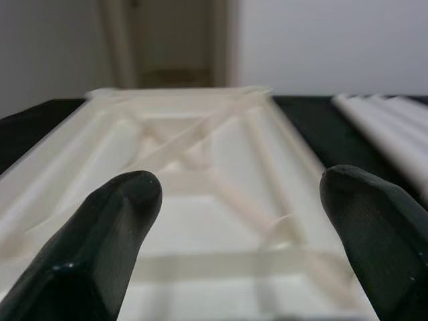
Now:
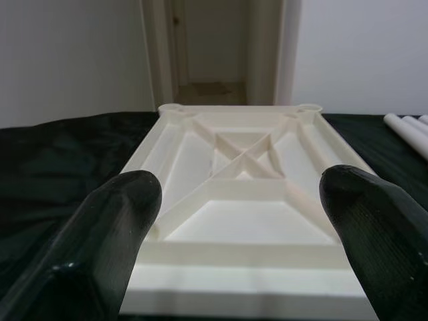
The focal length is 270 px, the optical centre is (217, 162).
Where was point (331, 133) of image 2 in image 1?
[274, 117]
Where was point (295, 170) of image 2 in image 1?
[230, 159]
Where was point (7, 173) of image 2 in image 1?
out of view
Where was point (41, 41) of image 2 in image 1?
out of view
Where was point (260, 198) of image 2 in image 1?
[183, 194]
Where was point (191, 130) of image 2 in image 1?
[122, 118]
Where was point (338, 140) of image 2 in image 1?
[280, 124]
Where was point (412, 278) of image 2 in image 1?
on the gripper
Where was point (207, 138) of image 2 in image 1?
[137, 126]
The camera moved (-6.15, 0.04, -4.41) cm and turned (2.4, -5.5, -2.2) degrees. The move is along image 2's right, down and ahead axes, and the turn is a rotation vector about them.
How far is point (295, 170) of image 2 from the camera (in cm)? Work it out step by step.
Match in image 1: (230, 159)
Lens distortion: small
Corrected for the turn = (230, 159) rotated by (-2.4, 5.5, 2.2) degrees = (256, 171)
Parallax in x = 256 - 295 = -39 px
Pixels from centre = 256 - 217 = 39 px
Depth = (focal length * move right - pixels from centre * move ahead) / parallax = (270 * (-6.15) - 39 * (-4.41)) / (-39) = (-1660.5 - (-171.99)) / (-39) = -1488.51 / (-39) = 38.2 cm
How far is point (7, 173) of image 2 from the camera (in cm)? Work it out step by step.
Match in image 1: out of view, so can't triangulate
Estimated depth: about 36.6 cm
